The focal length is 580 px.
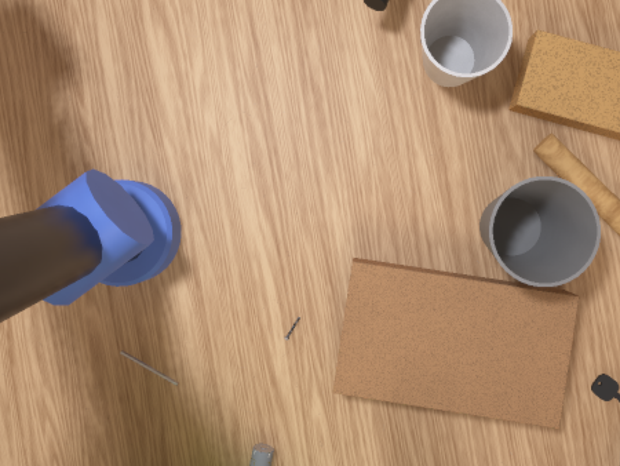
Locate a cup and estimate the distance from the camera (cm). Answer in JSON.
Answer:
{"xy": [465, 35], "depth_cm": 54.9}

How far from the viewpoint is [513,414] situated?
21.01 inches

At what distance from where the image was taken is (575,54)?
1.707 ft

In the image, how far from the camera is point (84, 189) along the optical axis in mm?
462

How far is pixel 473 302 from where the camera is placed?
53.2cm

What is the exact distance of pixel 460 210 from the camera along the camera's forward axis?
0.571m

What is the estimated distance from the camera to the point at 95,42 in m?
0.599

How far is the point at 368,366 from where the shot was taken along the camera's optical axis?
54.5 cm

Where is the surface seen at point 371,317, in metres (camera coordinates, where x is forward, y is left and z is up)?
(0.542, -0.059, -0.079)

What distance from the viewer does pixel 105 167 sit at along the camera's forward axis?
0.604 meters

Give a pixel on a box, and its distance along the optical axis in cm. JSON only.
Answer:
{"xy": [456, 342], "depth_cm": 53.6}
